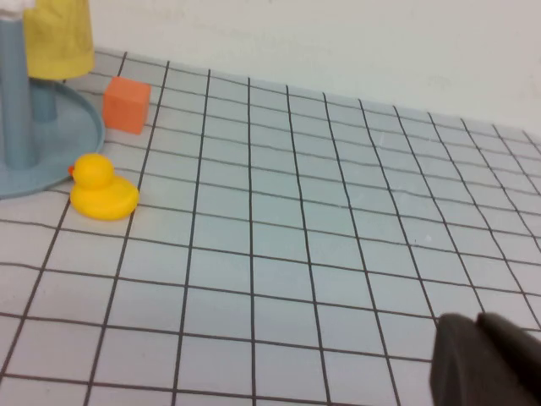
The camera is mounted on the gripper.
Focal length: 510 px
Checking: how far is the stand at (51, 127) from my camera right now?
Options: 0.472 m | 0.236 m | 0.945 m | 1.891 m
0.472 m

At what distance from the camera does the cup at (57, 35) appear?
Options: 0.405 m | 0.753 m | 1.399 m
0.405 m

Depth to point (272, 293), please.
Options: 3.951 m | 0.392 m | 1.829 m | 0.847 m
0.392 m

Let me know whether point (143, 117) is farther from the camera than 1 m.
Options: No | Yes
No

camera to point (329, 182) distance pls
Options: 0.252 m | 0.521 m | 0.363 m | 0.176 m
0.521 m

